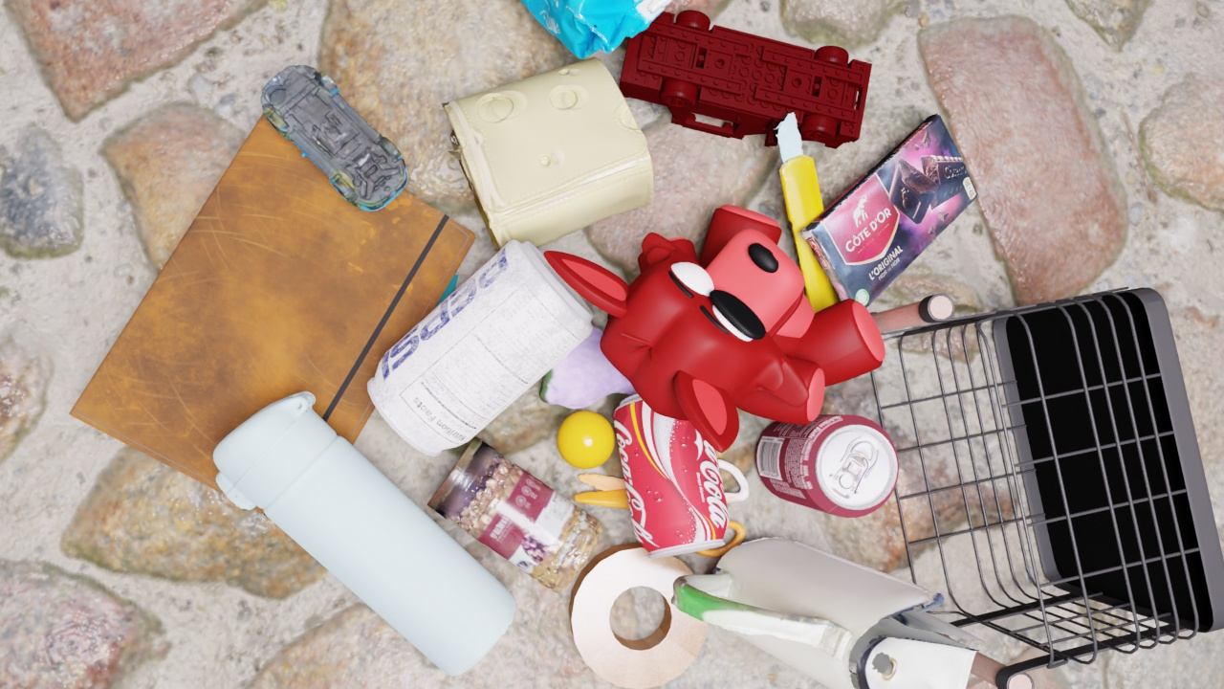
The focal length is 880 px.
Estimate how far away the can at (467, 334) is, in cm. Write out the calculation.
Edges: (391, 428), (561, 278)
Physical span: about 14.5 cm
Apparent span = sqrt((561 - 391)^2 + (428 - 278)^2) = 227 px
Distance from the camera = focal length * physical span / apparent span = 880 * 14.5 / 227 = 56.2 cm
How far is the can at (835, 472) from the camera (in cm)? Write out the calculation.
Edges: (755, 463), (898, 463)
Physical span: about 9.5 cm
Apparent span = 898 - 755 = 143 px
Distance from the camera = focal length * physical span / apparent span = 880 * 9.5 / 143 = 58.5 cm
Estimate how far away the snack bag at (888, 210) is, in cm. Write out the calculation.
Edges: (826, 274), (959, 154)
Physical span: about 12.9 cm
Apparent span = sqrt((959 - 826)^2 + (274 - 154)^2) = 179 px
Distance from the camera = focal length * physical span / apparent span = 880 * 12.9 / 179 = 63.4 cm
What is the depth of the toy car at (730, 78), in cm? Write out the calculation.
Edges: (624, 54), (863, 116)
Physical span: about 17.5 cm
Apparent span = sqrt((863 - 624)^2 + (116 - 54)^2) = 247 px
Distance from the camera = focal length * physical span / apparent span = 880 * 17.5 / 247 = 62.3 cm
